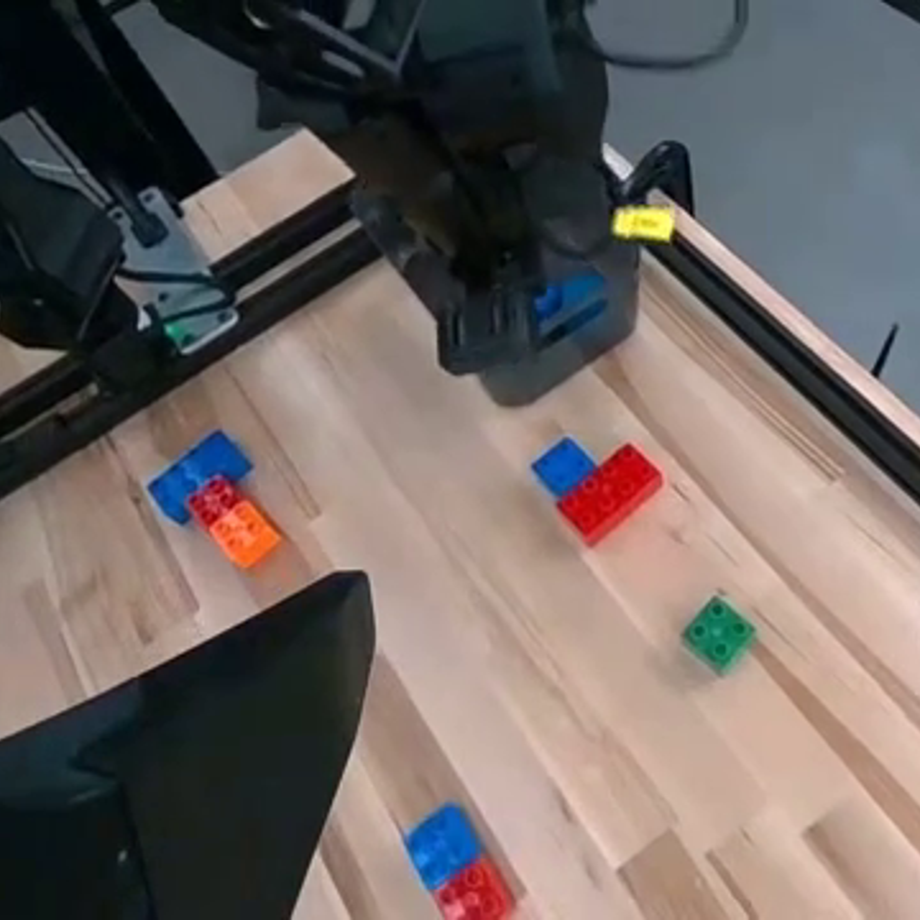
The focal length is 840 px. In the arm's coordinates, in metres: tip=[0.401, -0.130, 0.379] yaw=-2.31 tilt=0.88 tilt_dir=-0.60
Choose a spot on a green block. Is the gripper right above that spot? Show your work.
Green block: pixel (716, 635)
Spot straight below the gripper: (725, 850)
Error right in the image ≈ 0.004 m
Error up in the image ≈ 0.111 m
Image right, in the arm's axes = (cos(yaw), sin(yaw)) = (cos(-2.31), sin(-2.31)) = (-0.674, -0.739)
Image up, in the arm's axes = (-sin(yaw), cos(yaw)) = (0.739, -0.674)
Move = error right × image right + error up × image up = 0.004 × (-0.674, -0.739) + 0.111 × (0.739, -0.674) = (0.079, -0.078) m
Target = tip + move = (0.401, -0.130) + (0.079, -0.078) = (0.480, -0.208) m
Length of the move = √(0.079² + (-0.078)²) = 0.111 m
Lined up (within 0.02 m)? 0.111 ≥ 0.02, so no
